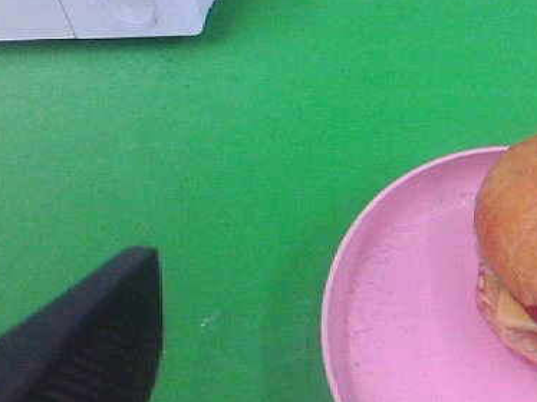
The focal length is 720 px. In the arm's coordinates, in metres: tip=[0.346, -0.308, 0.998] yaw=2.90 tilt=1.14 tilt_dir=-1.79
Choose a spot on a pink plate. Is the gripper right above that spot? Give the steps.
Pink plate: at (402, 359)
Where the gripper would land: below the image
Gap right in the image ≈ 0.009 m
Gap up in the image ≈ 0.104 m
Image right, in the arm's axes = (cos(yaw), sin(yaw)) = (cos(2.90), sin(2.90)) = (-0.971, 0.239)
Image up, in the arm's axes = (-sin(yaw), cos(yaw)) = (-0.239, -0.971)
Move = gap right · image right + gap up · image up = 0.009 · (-0.971, 0.239) + 0.104 · (-0.239, -0.971) = (-0.034, -0.099) m
Goal = tip + move = (0.346, -0.308) + (-0.034, -0.099) = (0.312, -0.407) m
Distance to move = √((-0.034)² + (-0.099)²) = 0.105 m
Lined up (within 0.02 m)? 0.105 ≥ 0.02, so no
